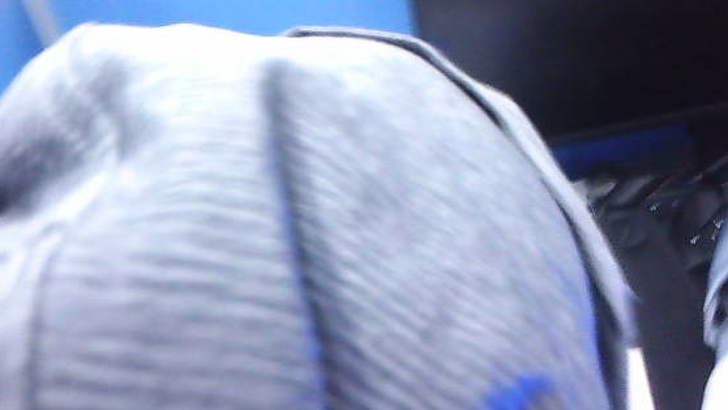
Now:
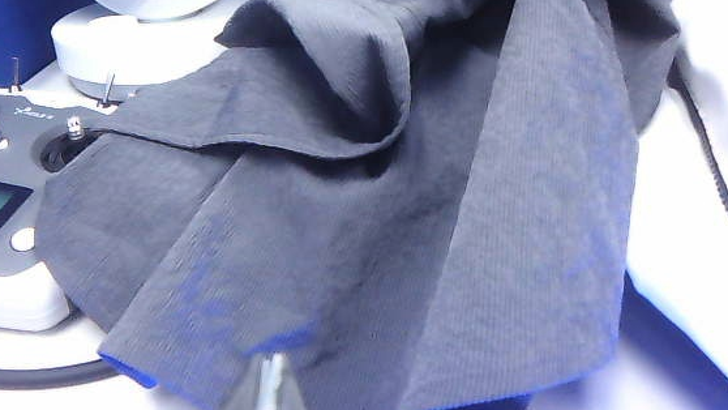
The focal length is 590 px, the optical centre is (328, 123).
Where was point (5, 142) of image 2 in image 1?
out of view
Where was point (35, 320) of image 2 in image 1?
out of view
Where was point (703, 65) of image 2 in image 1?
out of view
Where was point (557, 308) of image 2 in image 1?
out of view
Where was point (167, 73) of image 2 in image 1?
out of view
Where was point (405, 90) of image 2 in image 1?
out of view
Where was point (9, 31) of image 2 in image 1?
out of view
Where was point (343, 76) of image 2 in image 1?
out of view
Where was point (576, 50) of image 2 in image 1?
out of view
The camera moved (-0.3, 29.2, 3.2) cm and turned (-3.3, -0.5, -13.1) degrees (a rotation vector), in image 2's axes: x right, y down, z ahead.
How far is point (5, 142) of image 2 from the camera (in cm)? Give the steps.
Match in image 1: out of view, so can't triangulate
Depth: about 33.6 cm
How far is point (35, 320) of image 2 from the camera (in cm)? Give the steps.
Match in image 1: out of view, so can't triangulate
Depth: about 27.0 cm
